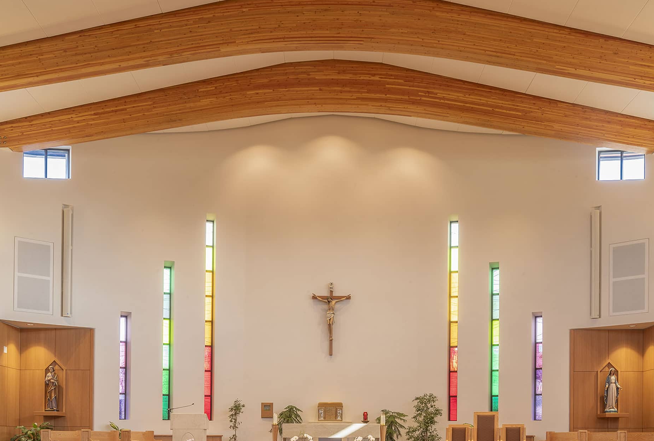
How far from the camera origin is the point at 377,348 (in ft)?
48.6

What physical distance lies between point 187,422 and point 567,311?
20.1 feet

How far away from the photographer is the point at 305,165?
49.9 ft

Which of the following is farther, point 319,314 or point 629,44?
point 319,314

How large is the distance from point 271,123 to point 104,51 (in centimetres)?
498

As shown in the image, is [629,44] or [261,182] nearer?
[629,44]

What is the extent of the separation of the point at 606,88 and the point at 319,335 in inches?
236

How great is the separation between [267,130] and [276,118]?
10.1 inches

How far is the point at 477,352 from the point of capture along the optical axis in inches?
572

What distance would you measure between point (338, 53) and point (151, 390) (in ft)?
19.5

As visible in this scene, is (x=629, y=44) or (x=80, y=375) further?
(x=80, y=375)

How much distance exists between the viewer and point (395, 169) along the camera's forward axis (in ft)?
49.8

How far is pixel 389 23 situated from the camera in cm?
1084

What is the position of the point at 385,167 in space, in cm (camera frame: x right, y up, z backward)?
(98, 89, -1518)

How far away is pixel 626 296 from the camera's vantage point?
13.3 meters

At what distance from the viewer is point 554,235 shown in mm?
14280

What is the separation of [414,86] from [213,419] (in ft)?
19.9

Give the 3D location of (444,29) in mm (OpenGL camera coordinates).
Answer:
(1381, 2250, -10672)

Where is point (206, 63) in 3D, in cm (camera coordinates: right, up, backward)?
(-166, 217, -1255)

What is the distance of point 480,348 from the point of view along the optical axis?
14.5 m

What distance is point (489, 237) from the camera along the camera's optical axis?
14710mm
